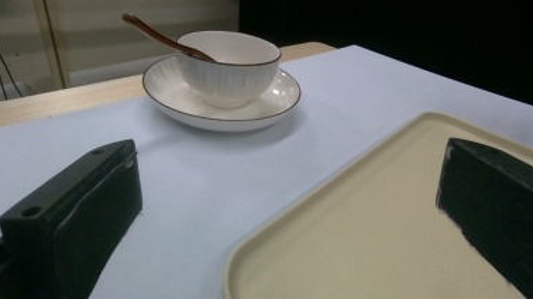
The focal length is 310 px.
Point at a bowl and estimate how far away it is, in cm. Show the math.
Location: (227, 82)
Endpoints: (179, 63), (276, 75)
Size in pixels = √((276 - 179)² + (75 - 63)²) = 98 px
True size ≈ 10.0 cm
Distance from the camera = focal length · true size / size in pixels = 310 · 10.0 / 98 = 31.6 cm
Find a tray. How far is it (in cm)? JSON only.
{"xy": [364, 241], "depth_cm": 22.2}
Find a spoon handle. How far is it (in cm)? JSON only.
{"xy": [130, 19], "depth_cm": 22.4}
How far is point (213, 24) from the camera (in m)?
1.899
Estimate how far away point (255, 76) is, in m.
0.306
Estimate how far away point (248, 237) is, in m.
0.197
